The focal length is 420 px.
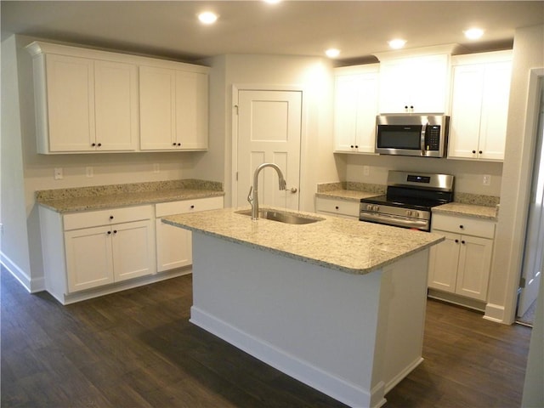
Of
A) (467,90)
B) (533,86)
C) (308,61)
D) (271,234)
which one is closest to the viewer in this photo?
(271,234)

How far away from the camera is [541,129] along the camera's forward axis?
3.38m

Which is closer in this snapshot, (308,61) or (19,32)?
(19,32)

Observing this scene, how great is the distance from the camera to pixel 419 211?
404 centimetres

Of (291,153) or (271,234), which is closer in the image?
(271,234)

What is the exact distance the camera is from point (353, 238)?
8.41ft

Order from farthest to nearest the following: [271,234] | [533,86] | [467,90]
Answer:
[467,90] → [533,86] → [271,234]

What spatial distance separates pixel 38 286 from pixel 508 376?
13.3 ft

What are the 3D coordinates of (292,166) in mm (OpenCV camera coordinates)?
(236, -429, 4734)

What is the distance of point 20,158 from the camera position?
3881 millimetres

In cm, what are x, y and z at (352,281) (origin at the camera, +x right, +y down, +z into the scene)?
(45, 44, 237)

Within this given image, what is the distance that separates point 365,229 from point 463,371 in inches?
44.9

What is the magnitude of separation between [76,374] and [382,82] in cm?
381

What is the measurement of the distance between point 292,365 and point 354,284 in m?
0.76

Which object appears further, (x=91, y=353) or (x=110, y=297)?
(x=110, y=297)

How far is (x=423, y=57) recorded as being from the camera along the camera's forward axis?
409cm

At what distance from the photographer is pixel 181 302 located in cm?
389

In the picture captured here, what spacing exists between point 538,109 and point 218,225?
2.67 meters

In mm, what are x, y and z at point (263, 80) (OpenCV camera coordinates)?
(-98, -1363, 4602)

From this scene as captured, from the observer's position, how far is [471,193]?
4254 millimetres

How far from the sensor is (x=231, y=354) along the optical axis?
295cm

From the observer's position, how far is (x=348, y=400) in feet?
7.89

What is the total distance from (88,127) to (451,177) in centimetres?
365
